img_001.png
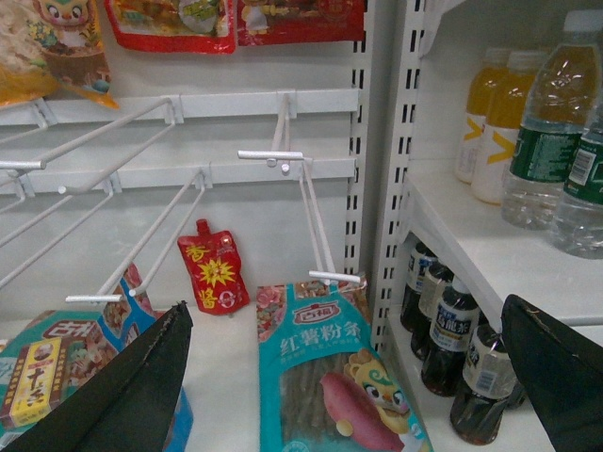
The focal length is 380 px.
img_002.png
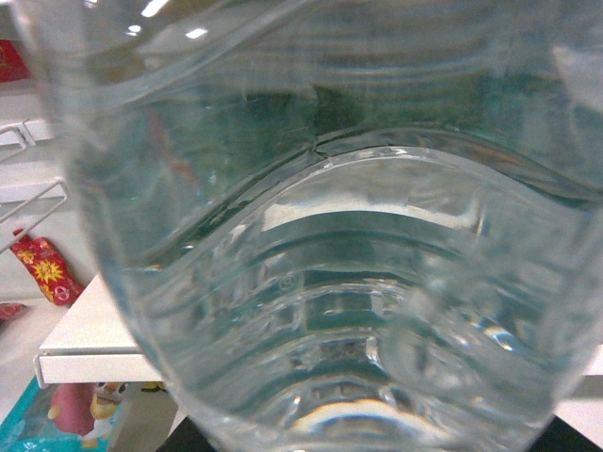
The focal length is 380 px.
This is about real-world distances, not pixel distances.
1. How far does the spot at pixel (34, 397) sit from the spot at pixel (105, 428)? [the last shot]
0.155 meters
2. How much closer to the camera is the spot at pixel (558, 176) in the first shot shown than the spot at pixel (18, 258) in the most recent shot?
0.326 meters
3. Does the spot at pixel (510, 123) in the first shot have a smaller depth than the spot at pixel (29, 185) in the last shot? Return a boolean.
true
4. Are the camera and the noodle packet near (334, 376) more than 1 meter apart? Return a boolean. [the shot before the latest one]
false
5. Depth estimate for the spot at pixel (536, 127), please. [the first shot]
0.388 meters
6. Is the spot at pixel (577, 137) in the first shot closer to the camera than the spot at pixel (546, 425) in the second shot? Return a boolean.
false
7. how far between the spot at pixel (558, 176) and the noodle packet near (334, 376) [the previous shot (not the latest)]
0.351 meters
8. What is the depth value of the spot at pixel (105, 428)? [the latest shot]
0.503 meters
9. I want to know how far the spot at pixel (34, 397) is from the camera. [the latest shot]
0.564 meters
